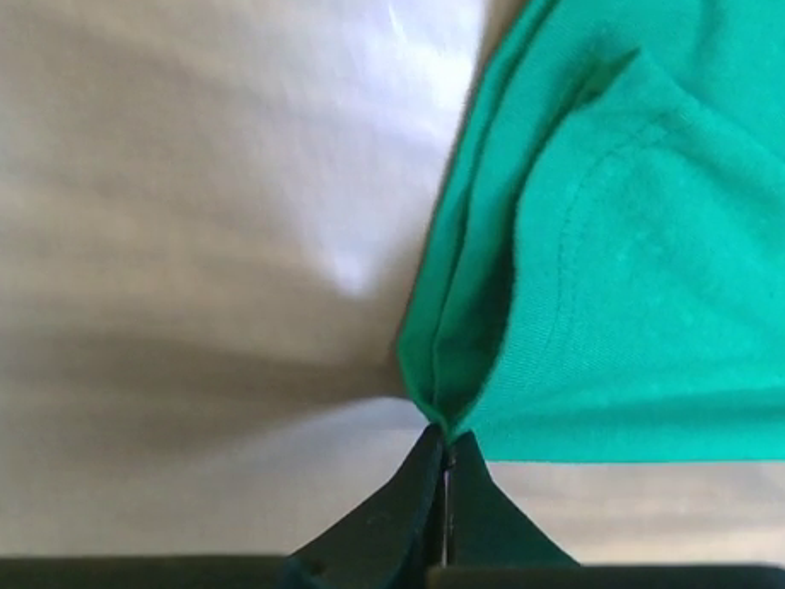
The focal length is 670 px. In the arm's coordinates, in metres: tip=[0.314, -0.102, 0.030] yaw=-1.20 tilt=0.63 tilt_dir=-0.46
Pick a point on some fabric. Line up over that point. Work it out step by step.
Fabric: pixel (722, 238)
Going straight down, the gripper lands at: (426, 406)
Gap right in the picture ≈ 0.093 m
Gap up in the picture ≈ 0.027 m
Picture right, in the arm's axes = (cos(yaw), sin(yaw)) = (cos(-1.20), sin(-1.20)) = (0.362, -0.932)
Picture up, in the arm's axes = (-sin(yaw), cos(yaw)) = (0.932, 0.362)
Move = gap right × picture right + gap up × picture up = 0.093 × (0.362, -0.932) + 0.027 × (0.932, 0.362) = (0.059, -0.077) m
New position = tip + move = (0.314, -0.102) + (0.059, -0.077) = (0.373, -0.179) m
Distance to move = √(0.059² + (-0.077)²) = 0.097 m
Already lined up (within 0.02 m)? 0.097 ≥ 0.02, so no
